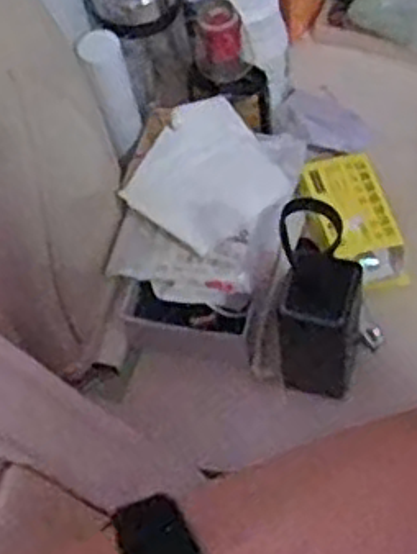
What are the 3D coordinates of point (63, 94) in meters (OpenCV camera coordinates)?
(-0.098, -0.124, 0.655)

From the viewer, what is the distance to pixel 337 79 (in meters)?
0.912

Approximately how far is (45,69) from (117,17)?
0.513ft

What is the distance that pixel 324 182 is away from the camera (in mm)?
825

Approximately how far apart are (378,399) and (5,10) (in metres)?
0.403

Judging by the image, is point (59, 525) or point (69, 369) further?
point (69, 369)

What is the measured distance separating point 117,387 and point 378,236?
253mm

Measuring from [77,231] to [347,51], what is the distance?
1.176ft

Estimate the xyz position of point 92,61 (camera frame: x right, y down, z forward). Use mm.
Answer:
(-87, -164, 730)

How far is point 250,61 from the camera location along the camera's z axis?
793 millimetres

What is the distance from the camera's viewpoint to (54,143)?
65.6 centimetres

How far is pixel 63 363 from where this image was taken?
763mm

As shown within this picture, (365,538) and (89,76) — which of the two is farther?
(89,76)

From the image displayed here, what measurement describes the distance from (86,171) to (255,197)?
140 millimetres

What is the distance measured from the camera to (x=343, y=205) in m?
0.814

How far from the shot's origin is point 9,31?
22.52 inches

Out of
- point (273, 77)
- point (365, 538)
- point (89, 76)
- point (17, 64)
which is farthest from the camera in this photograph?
point (273, 77)

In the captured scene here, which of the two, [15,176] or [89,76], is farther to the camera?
[89,76]

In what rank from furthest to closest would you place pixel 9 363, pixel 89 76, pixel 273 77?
1. pixel 273 77
2. pixel 89 76
3. pixel 9 363

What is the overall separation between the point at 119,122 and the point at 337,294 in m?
0.250

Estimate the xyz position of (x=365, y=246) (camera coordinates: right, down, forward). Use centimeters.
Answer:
(13.5, -2.6, 80.5)

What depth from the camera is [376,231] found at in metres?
0.801

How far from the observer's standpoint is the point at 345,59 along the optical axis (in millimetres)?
918
